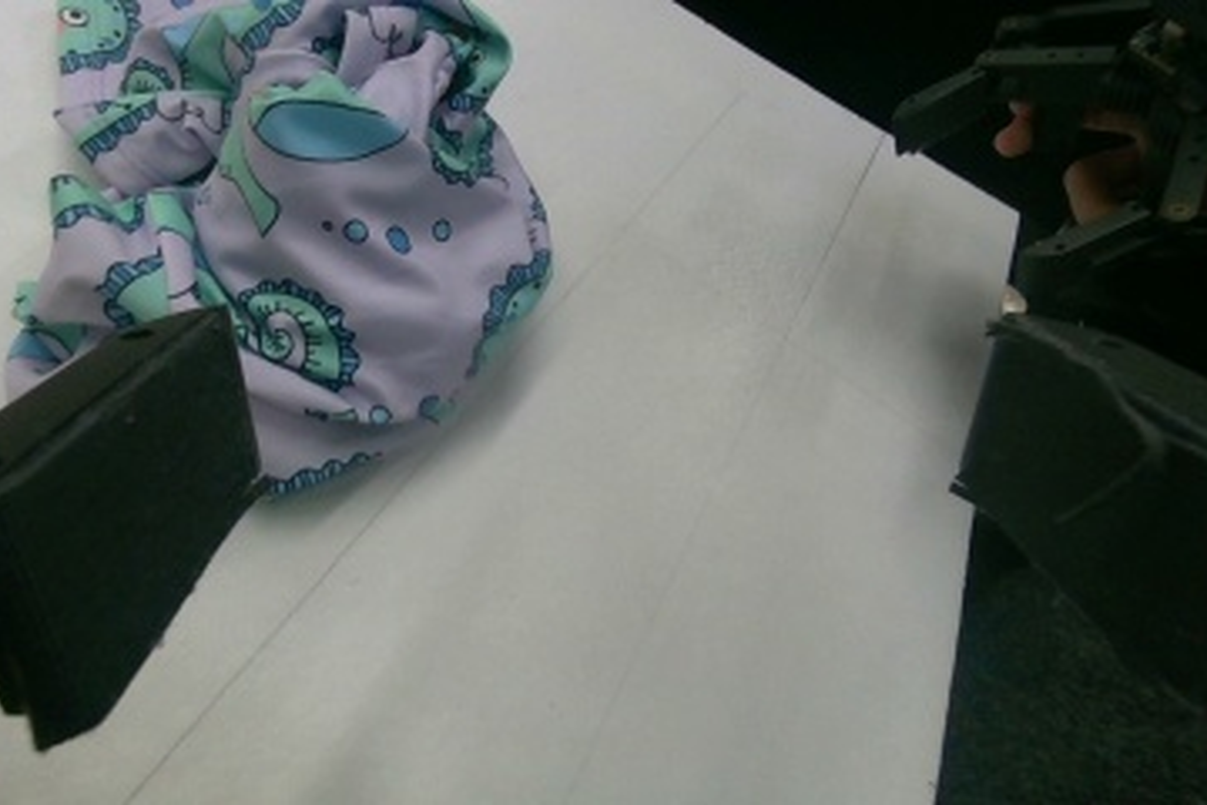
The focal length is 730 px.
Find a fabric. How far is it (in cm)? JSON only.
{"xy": [310, 196], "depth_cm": 18.6}
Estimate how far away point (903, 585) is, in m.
0.284
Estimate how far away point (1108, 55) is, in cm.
28.8
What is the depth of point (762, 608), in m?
0.256
